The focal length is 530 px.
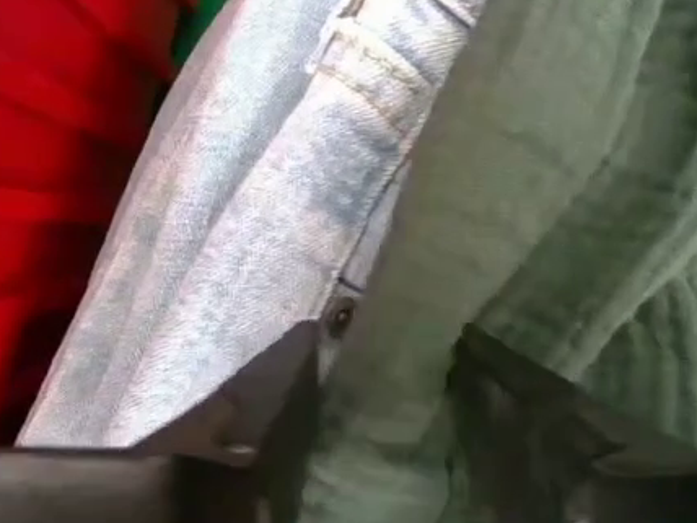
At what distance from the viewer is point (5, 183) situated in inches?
5.35

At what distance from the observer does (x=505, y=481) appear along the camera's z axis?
0.08 metres

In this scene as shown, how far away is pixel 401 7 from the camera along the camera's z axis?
0.358 feet

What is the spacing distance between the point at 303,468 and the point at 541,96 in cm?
7.8

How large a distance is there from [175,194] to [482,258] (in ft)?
0.23

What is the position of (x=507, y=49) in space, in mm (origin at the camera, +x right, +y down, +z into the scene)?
(27, -37, 92)

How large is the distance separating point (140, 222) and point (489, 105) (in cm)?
8.5

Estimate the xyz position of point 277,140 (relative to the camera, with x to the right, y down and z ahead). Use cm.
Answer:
(-1.5, -2.5, 10.9)

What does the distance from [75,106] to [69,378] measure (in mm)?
82

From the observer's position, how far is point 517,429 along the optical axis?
2.98 inches

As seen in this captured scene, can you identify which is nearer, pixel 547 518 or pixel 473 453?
pixel 547 518

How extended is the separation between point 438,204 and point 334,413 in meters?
0.04

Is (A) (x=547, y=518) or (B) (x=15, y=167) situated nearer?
(A) (x=547, y=518)

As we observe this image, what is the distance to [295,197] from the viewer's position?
0.353 feet

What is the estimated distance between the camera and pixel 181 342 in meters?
0.11

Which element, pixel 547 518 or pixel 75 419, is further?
pixel 75 419

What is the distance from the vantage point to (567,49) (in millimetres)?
94

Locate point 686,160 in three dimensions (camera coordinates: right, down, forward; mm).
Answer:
(63, -19, 101)

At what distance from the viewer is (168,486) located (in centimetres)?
3.6

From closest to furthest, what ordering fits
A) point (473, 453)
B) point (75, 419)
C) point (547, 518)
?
point (547, 518), point (473, 453), point (75, 419)

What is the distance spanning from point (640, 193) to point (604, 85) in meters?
0.02

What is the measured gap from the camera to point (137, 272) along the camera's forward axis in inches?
4.99

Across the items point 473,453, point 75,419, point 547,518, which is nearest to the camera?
point 547,518
